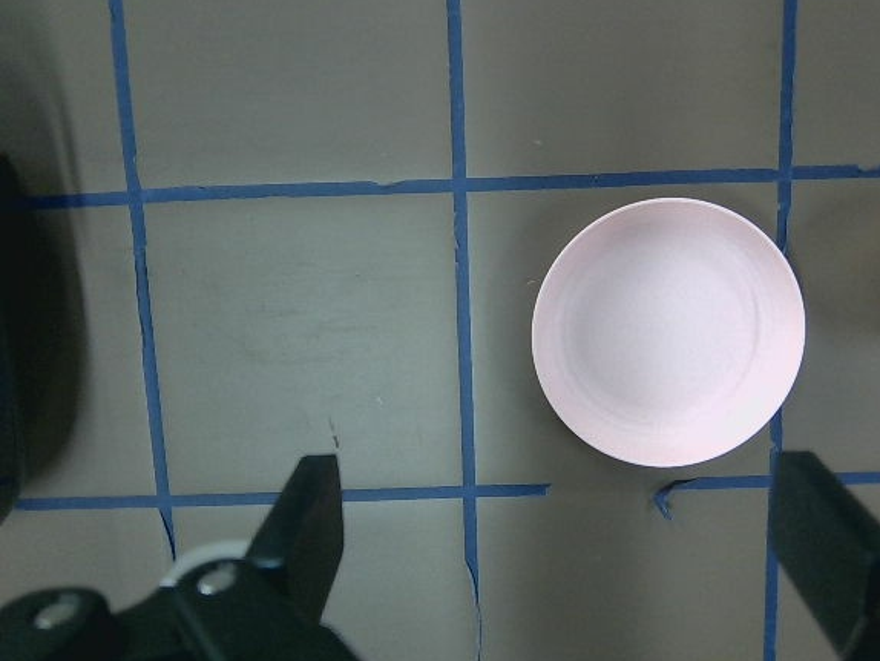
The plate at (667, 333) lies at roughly 53.3 cm from the camera.
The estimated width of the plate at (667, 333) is 19.5 cm.
